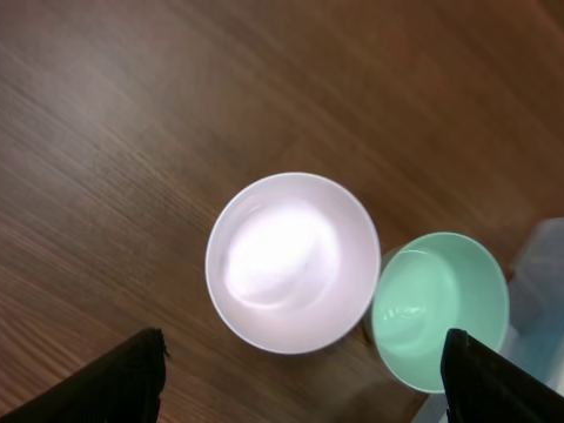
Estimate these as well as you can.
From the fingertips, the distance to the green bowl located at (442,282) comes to 27.1 centimetres.
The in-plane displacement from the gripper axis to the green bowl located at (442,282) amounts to 12.1 centimetres to the right and 13.1 centimetres down.
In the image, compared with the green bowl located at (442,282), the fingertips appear lower.
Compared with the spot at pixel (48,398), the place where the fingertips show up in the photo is higher.
